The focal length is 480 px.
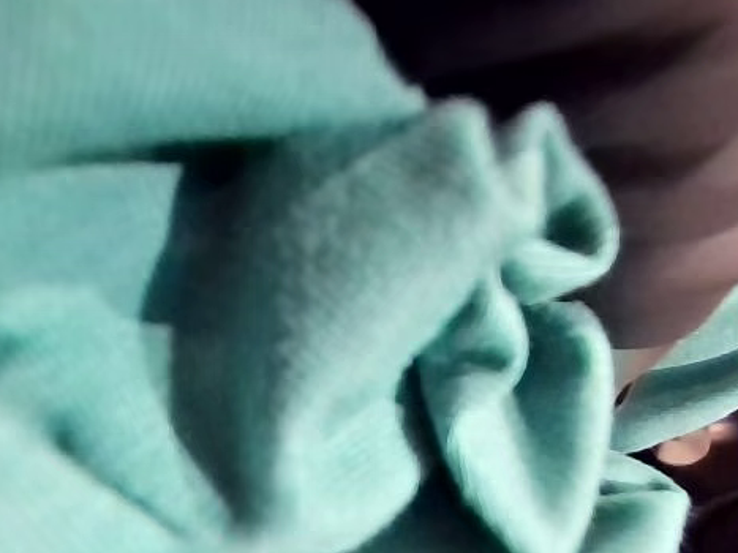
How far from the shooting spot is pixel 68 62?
0.030 metres

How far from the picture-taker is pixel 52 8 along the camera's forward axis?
0.094ft

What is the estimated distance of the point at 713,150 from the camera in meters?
0.106

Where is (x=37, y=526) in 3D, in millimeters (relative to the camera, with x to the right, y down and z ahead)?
(-23, 17, 29)

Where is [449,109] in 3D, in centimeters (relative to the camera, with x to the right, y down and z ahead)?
(0.6, -1.4, 4.1)

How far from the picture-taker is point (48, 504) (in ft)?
0.098

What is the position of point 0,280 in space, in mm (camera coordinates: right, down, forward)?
(-25, 0, 31)

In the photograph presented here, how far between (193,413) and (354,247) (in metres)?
0.018

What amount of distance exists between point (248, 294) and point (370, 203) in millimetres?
12

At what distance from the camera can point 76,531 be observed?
30mm

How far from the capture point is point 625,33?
0.071 m

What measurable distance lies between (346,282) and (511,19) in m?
0.047

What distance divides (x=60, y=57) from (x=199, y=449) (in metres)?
0.028

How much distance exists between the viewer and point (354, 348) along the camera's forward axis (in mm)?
35

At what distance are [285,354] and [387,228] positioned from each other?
12 mm

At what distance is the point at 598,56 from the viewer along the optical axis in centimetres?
6.9

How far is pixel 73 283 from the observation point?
1.29 inches
